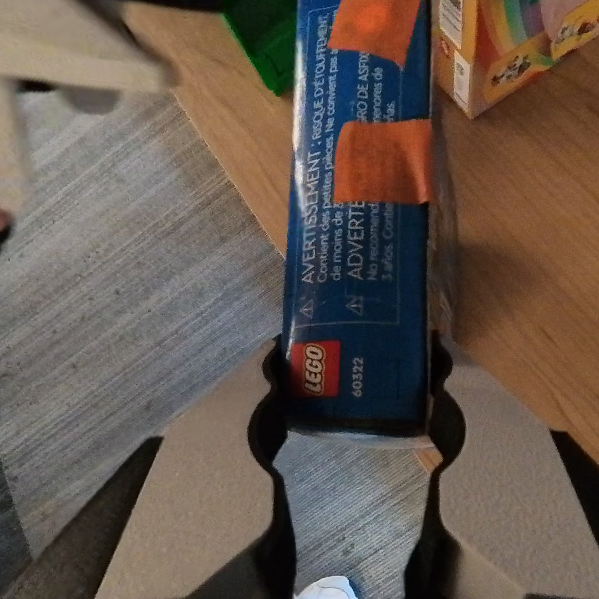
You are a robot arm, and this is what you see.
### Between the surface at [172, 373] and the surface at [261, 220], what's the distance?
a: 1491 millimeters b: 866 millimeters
b

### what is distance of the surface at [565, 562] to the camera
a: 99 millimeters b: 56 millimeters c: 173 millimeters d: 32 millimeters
b

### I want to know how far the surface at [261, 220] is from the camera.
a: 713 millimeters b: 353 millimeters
b

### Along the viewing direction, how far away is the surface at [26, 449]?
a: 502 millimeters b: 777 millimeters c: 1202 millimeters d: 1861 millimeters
c

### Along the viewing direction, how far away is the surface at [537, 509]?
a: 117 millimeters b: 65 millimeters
b

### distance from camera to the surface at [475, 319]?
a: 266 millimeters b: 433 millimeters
a

